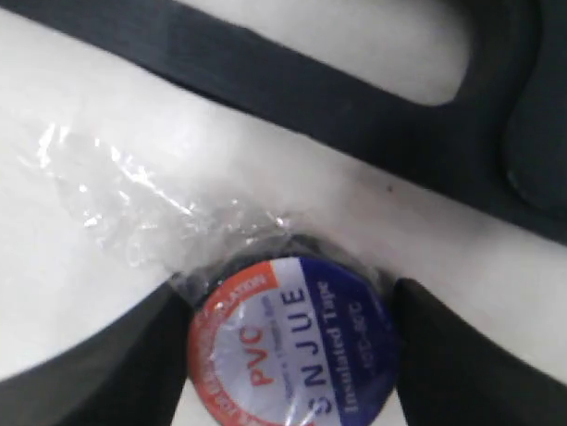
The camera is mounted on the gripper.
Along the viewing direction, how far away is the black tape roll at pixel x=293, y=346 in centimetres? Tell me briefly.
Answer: Close to 9.7 cm.
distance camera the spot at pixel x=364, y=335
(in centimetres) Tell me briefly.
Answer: Approximately 8.6 cm.
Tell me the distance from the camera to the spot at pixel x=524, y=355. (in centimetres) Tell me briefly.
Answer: Roughly 12.3 cm.
